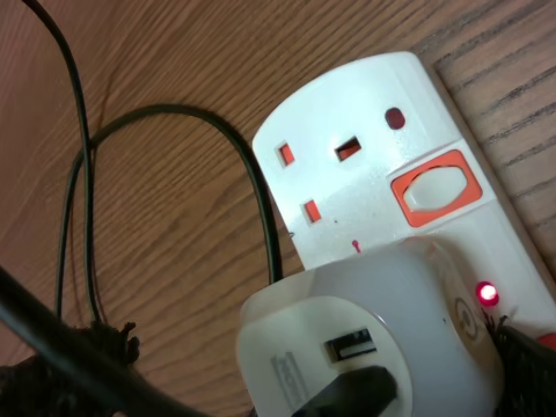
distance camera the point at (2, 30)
The camera is 13.8 inches from the point at (2, 30).
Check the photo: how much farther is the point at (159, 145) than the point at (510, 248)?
About 5.0 inches further away.
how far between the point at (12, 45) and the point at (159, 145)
roughly 8.8 inches
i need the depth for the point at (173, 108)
8.1 inches, roughly.
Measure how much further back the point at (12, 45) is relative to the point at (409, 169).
9.2 inches, approximately.
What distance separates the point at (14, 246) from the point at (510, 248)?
Straight line: 16.8 inches.
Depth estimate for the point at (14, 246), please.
The camera is 15.1 inches from the point at (14, 246).
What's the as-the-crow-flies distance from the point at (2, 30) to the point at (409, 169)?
Estimated: 15.7 inches.
